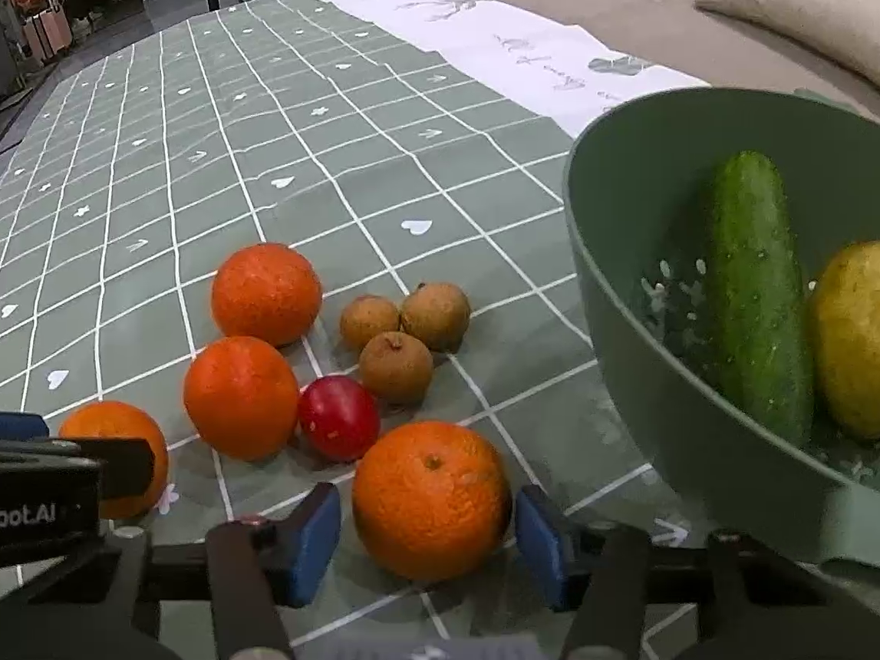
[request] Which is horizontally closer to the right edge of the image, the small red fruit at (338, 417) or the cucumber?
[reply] The cucumber
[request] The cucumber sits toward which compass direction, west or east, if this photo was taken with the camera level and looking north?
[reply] East
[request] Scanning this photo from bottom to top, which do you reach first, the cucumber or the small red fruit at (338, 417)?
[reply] The small red fruit
